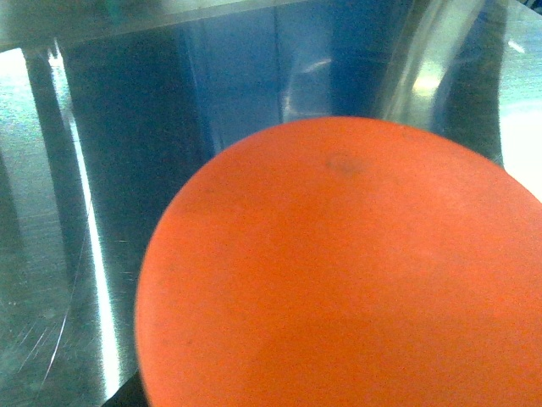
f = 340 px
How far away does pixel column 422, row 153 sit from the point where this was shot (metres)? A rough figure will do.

0.07 metres.

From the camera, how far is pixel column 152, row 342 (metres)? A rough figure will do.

0.05 metres.

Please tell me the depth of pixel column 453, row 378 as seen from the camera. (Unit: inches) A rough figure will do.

2 inches.

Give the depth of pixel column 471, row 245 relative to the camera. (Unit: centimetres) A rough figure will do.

6 centimetres.

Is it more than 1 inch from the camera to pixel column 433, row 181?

Yes.

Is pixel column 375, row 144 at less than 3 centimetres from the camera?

No.

